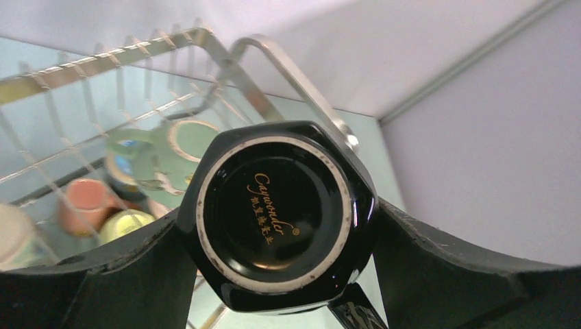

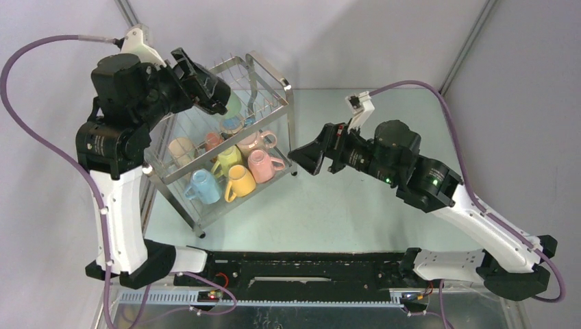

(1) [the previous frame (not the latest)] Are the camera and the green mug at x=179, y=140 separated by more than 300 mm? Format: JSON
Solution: {"result": false}
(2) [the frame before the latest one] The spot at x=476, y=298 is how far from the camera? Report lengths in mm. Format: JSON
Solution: {"result_mm": 62}
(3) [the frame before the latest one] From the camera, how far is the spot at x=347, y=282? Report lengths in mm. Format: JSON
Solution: {"result_mm": 97}
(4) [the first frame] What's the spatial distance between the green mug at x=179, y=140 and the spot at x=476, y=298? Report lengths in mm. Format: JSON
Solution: {"result_mm": 231}
